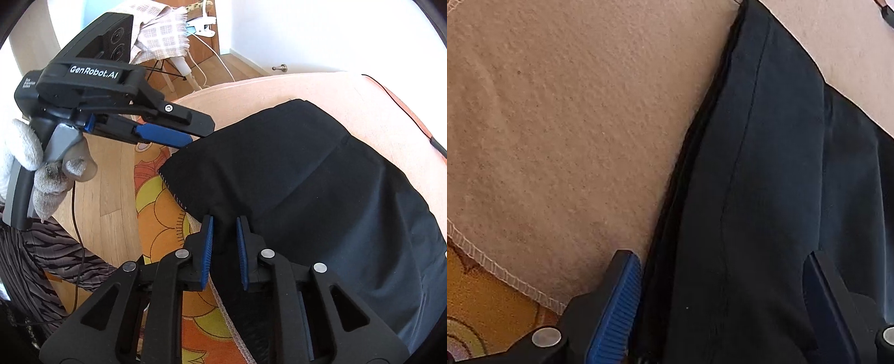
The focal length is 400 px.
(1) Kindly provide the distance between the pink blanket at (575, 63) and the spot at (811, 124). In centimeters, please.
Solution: Approximately 13.4 cm
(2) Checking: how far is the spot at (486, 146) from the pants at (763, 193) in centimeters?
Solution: Approximately 11.3 cm
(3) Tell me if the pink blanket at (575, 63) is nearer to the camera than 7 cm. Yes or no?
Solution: No
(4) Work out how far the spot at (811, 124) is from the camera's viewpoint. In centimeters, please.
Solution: Approximately 20.8 cm
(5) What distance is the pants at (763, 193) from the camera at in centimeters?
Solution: Approximately 17.0 cm
